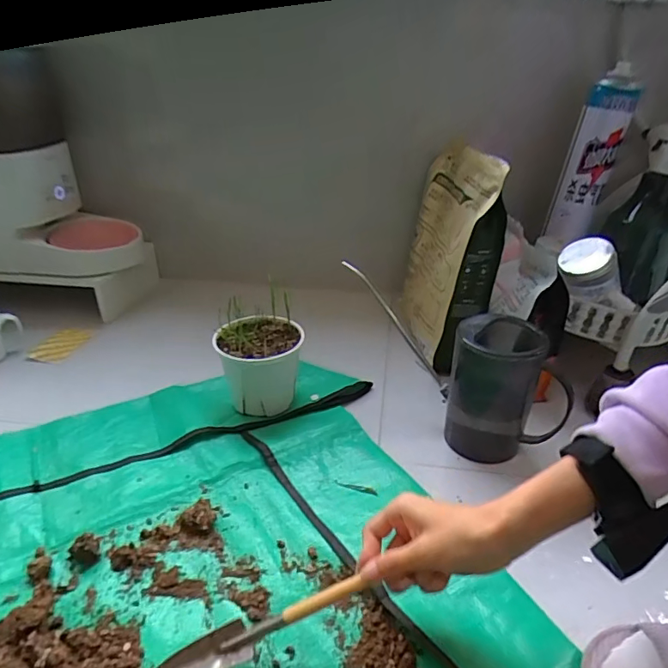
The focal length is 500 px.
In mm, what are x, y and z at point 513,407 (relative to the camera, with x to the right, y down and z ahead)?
(199, 82, 559)

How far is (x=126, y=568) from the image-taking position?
0.468 m

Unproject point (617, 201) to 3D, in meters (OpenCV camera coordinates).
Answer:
(0.453, -0.212, 0.802)

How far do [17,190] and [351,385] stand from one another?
61.1cm

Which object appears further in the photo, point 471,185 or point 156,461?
point 471,185

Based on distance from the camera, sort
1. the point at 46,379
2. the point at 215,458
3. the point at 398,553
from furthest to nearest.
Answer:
1. the point at 46,379
2. the point at 215,458
3. the point at 398,553

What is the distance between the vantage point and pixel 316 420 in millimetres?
654

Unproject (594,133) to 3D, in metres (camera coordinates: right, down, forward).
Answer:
(0.349, -0.269, 0.672)

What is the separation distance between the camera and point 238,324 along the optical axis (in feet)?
2.235

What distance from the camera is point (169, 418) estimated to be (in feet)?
2.119

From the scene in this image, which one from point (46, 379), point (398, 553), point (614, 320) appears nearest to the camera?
point (398, 553)

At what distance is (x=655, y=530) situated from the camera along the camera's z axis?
356 millimetres

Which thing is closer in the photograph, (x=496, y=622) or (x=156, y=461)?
(x=496, y=622)

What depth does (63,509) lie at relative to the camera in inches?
20.64

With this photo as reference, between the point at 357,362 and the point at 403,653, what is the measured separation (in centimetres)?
46.8

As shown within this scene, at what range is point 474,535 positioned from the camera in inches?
14.00

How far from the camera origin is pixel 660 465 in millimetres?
349

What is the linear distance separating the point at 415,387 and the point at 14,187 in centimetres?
69.7

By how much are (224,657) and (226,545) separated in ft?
0.370

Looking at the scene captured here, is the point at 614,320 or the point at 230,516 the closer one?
the point at 230,516

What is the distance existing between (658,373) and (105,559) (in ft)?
1.644

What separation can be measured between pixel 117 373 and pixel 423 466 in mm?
509

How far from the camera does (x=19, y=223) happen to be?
0.822 metres
